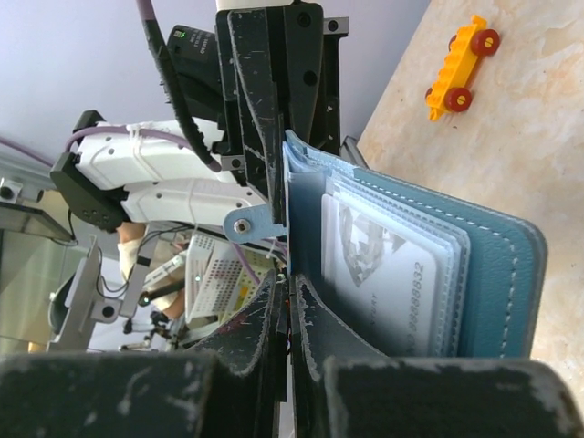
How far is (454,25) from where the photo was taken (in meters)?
0.52

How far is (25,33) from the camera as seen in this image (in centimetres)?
64.1

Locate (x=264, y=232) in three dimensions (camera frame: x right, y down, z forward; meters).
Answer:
(-0.015, 0.007, 0.218)

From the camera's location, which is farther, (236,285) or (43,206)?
(236,285)

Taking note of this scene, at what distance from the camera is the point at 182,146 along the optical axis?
0.40 m

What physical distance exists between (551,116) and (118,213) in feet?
1.53

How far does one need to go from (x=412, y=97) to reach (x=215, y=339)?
0.57 metres

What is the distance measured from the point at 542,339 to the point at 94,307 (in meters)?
0.76

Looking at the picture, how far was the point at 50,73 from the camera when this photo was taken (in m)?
0.68

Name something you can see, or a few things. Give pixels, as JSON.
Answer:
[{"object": "white card", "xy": [377, 274]}]

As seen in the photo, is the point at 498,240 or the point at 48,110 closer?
the point at 498,240

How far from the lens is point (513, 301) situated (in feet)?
0.24

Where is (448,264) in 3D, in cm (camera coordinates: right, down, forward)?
(3.2, 0.9, 7.9)

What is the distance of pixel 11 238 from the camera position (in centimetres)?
397.9

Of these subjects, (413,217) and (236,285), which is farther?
(236,285)

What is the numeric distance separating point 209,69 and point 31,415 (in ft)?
1.00

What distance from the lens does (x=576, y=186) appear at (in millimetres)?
287

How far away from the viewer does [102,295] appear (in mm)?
792
